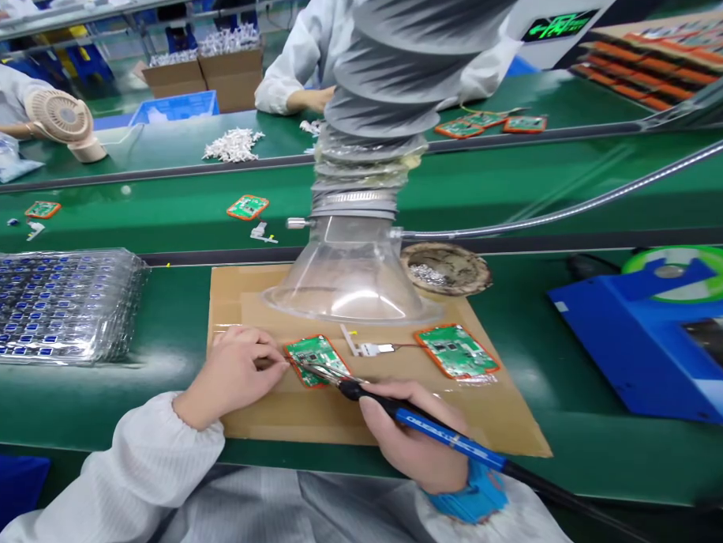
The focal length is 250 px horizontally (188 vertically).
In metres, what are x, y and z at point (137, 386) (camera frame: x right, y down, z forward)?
(-0.284, 0.217, 0.252)

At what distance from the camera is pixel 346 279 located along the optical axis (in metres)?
0.275

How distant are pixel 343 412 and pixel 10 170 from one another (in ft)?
3.501

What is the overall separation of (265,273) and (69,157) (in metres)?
0.853

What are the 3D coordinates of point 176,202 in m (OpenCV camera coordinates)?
(-0.630, -0.354, 0.768)

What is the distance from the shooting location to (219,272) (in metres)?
0.372

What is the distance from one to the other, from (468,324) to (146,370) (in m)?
0.461

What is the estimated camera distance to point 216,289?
1.161ft

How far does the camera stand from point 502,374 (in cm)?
41.8

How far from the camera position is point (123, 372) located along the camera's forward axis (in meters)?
0.256

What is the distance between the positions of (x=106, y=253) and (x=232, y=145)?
482 mm

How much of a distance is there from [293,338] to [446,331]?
0.196 meters

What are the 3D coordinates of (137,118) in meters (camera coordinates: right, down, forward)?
(-1.037, -1.061, 0.964)

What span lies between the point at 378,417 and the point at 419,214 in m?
1.022

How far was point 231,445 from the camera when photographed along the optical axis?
0.263 m

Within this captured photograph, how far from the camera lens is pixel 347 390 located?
283 millimetres

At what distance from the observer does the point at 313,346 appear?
35.1 cm

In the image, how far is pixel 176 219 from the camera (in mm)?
821
